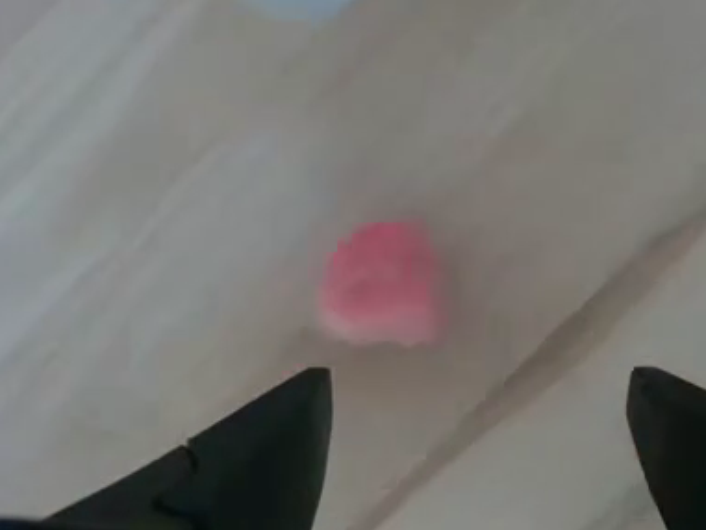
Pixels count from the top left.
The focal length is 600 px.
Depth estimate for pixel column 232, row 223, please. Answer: about 150 mm
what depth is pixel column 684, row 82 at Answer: about 140 mm
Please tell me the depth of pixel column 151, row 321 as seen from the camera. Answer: about 153 mm
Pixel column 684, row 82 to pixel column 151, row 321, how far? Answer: about 144 mm
